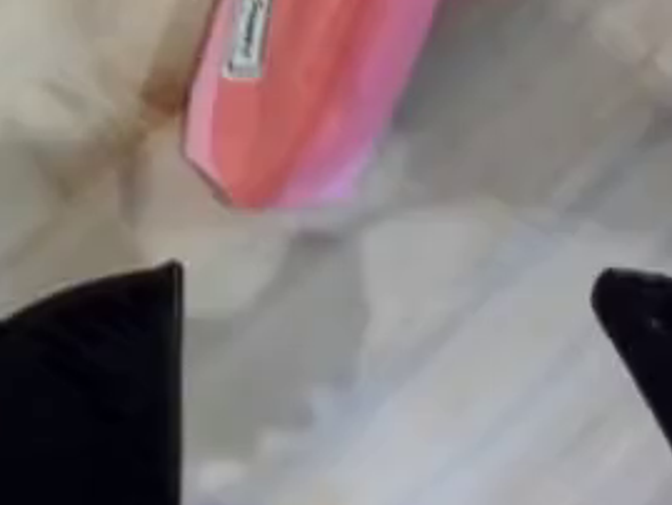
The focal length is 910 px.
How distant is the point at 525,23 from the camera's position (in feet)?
1.449

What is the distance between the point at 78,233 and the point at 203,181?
0.058 meters

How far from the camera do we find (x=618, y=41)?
0.462 meters

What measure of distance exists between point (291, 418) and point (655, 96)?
238 mm

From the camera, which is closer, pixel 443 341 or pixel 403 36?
pixel 403 36

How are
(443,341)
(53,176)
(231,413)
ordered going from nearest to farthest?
(53,176) < (231,413) < (443,341)

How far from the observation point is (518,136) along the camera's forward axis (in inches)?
17.39

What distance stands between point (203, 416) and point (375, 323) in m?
0.088

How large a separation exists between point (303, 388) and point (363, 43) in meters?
0.157

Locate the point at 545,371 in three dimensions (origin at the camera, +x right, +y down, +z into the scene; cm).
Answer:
(9.6, 5.5, 45.2)

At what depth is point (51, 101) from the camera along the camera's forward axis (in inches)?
13.98

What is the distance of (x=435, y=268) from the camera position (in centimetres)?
42.7

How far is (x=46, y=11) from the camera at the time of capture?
353 mm

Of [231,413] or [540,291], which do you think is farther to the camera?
[540,291]

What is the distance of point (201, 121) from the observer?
0.351 metres

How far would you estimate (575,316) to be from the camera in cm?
45.7

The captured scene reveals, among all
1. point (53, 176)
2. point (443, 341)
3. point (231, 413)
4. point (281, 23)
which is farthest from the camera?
point (443, 341)

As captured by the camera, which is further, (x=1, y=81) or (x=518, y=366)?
(x=518, y=366)

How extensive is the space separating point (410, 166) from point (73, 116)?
15.3 centimetres

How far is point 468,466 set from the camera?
1.434 feet

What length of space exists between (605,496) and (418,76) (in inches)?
8.67

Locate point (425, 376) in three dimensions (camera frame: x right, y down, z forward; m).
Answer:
(0.039, 0.056, 0.427)

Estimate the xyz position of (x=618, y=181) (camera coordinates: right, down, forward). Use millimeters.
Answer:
(133, -35, 464)
